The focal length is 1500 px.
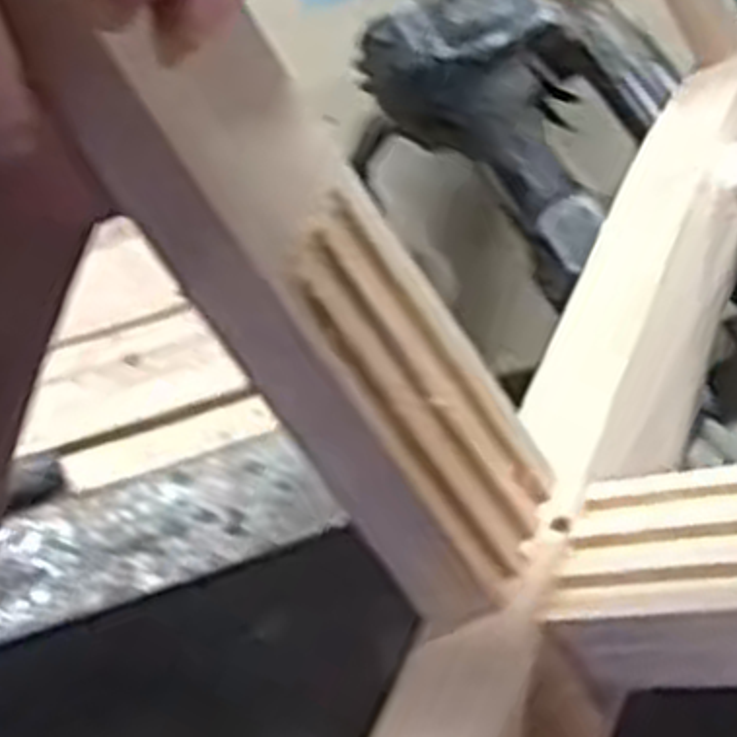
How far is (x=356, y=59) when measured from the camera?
88.7 centimetres

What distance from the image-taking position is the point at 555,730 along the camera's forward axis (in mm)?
335

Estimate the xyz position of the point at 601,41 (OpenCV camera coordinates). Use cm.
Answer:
(14.1, -19.7, 90.9)

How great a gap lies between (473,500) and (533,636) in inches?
1.25

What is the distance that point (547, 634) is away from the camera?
13.30 inches

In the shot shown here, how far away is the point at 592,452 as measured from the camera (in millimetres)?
372

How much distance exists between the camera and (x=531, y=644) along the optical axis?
0.335 meters

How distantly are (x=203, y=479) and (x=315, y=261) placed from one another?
1.519 ft

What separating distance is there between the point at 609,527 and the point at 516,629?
35mm

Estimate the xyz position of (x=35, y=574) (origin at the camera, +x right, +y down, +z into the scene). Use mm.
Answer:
(-163, 101, 731)

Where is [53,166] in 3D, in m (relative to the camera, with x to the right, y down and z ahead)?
(-0.062, -0.040, 0.288)

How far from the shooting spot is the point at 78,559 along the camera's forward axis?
738mm

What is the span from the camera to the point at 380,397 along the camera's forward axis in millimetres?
324

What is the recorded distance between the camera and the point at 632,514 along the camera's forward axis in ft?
1.160

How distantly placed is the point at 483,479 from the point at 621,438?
4.9 cm

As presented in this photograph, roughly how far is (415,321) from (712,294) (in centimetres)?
12.4

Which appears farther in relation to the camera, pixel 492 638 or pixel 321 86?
pixel 321 86

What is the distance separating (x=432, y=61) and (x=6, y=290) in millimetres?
560

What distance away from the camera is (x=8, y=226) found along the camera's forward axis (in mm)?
289
